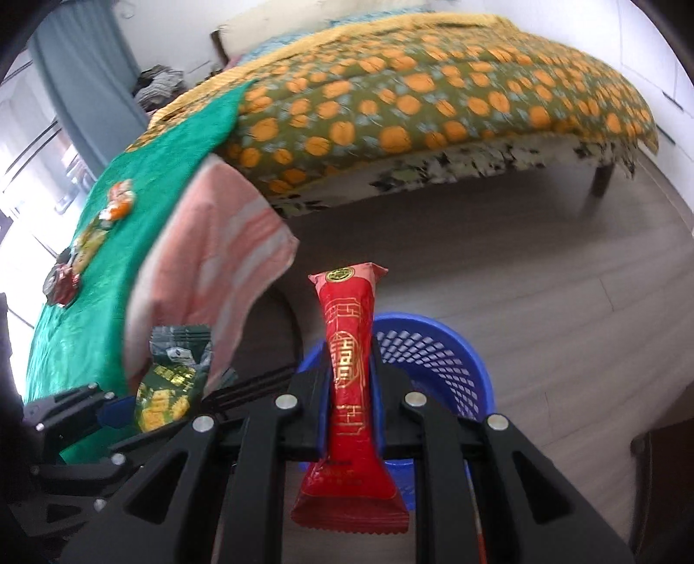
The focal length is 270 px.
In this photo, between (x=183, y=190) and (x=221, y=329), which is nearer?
(x=183, y=190)

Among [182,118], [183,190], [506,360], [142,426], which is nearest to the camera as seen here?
[142,426]

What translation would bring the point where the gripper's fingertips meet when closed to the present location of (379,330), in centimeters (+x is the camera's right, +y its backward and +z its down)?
(4.3, -23.3, 2.3)

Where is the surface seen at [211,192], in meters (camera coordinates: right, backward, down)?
(-0.160, -0.272, -0.111)

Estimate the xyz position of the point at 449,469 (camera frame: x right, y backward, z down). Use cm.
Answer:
(2.4, -4.8, 4.3)

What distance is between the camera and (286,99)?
0.40 metres

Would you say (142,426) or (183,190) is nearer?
(142,426)

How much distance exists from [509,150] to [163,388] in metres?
0.71

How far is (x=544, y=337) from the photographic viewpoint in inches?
18.98

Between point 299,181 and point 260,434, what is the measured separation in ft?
1.55

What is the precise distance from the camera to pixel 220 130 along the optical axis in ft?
1.19

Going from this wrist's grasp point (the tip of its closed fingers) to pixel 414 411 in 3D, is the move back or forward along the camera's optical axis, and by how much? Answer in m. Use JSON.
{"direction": "back", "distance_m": 0.060}

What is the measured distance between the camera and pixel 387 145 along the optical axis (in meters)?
0.40

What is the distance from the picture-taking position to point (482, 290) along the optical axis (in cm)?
58.5

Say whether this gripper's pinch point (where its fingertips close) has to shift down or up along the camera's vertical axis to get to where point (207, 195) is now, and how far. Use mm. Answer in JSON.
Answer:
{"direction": "up", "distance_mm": 141}

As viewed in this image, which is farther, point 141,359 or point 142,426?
point 141,359

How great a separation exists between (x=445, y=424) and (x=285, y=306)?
649mm

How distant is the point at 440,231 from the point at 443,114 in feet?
1.24

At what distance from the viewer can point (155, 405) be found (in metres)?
0.11

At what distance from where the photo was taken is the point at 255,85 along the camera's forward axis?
48.0cm

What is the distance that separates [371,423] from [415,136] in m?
0.43

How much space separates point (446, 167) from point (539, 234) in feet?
1.16

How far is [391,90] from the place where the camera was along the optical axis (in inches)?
14.53

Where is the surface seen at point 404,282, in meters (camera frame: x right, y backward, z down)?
(0.140, -0.653, -0.011)

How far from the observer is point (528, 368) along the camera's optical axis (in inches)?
18.28

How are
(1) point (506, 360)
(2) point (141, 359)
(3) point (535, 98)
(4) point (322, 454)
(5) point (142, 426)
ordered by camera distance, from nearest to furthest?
(4) point (322, 454), (5) point (142, 426), (2) point (141, 359), (3) point (535, 98), (1) point (506, 360)

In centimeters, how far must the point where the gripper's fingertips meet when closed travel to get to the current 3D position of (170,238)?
20.5
